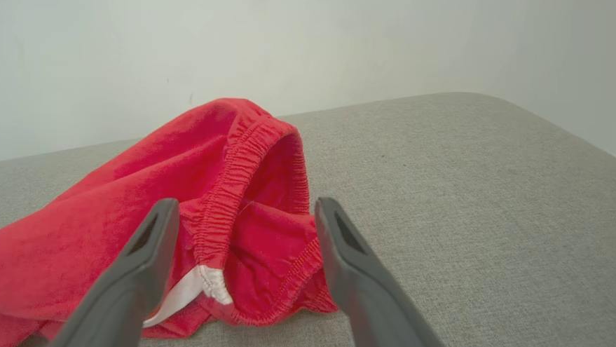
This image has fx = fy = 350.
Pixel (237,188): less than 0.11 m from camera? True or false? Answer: false
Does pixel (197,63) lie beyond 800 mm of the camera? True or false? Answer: false
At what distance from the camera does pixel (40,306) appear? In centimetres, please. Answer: Maybe 14.2 cm.
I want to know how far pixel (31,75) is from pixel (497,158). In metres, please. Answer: Roughly 0.671 m in a straight line.
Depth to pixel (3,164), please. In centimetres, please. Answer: Depth: 37.7 cm.
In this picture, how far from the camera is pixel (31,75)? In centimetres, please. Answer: Pixel (31,75) sits about 52.1 cm away.
